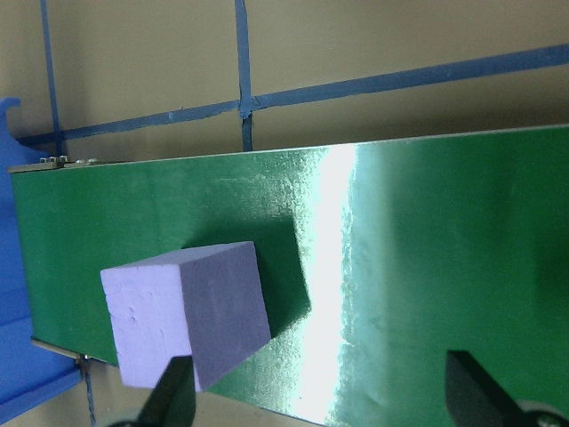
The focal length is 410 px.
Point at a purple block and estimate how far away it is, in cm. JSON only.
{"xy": [192, 302], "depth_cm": 19.1}
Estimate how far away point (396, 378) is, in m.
0.202
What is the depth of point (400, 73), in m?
0.246
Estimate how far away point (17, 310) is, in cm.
38.7
